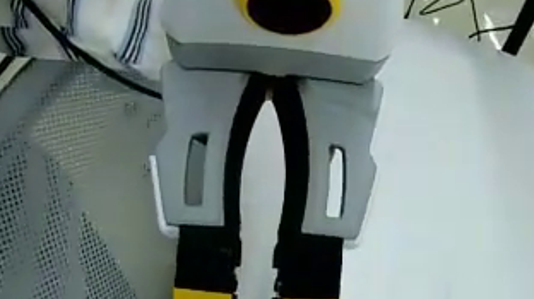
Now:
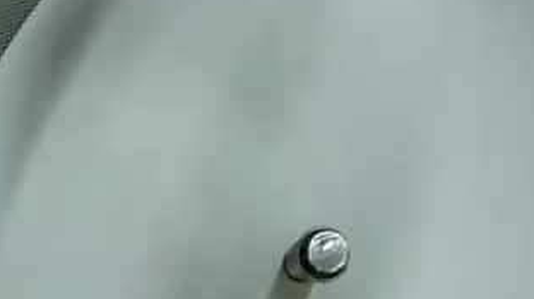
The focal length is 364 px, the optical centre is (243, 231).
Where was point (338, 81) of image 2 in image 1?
[436, 250]
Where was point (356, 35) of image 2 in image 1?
[439, 217]
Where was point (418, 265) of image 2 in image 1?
out of view
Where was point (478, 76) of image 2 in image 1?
[500, 224]
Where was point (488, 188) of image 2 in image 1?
[514, 289]
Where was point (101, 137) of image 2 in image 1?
out of view
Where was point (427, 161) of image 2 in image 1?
[484, 285]
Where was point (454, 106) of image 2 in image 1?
[491, 249]
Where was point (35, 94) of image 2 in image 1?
[256, 273]
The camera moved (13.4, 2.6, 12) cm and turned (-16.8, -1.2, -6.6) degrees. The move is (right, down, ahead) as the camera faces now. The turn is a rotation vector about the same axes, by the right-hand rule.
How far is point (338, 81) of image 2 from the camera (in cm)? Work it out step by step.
Same point in image 1: (436, 250)
Lens distortion: too large to triangulate
Estimated depth ≈ 16.3 cm
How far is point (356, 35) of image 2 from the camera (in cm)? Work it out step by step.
Same point in image 1: (439, 217)
Lens distortion: too large to triangulate
Estimated depth ≈ 16.7 cm
